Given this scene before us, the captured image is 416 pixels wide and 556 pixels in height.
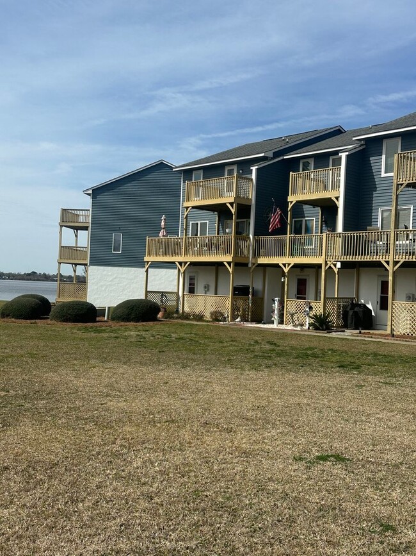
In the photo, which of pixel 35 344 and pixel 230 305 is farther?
pixel 230 305

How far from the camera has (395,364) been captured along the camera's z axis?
1627cm

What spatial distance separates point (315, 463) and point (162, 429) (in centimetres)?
229

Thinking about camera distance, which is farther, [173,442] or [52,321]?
[52,321]

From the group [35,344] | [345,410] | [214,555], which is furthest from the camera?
[35,344]

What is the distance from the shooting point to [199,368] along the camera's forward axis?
1477cm

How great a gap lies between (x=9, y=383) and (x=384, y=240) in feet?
57.8

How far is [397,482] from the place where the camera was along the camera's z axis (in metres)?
6.68

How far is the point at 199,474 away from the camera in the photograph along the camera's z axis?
6793 millimetres

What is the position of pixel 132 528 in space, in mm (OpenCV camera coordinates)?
(-633, 2087, 5344)

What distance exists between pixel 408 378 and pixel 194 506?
9246 mm

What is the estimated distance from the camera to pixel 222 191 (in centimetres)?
3269

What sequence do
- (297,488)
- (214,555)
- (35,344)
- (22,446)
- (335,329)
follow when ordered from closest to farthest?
(214,555)
(297,488)
(22,446)
(35,344)
(335,329)

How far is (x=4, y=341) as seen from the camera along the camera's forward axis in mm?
19391

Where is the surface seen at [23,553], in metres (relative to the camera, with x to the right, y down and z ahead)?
(-1.41, 2.10, 4.89)

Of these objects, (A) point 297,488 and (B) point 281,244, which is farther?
(B) point 281,244

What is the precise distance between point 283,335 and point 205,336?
318 cm

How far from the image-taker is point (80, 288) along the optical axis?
4622cm

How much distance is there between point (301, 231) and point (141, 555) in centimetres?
2792

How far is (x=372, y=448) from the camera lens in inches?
314

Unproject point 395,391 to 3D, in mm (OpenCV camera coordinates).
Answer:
(3582, 2160, 12219)

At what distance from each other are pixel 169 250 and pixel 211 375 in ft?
70.9

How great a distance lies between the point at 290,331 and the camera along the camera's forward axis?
84.4ft
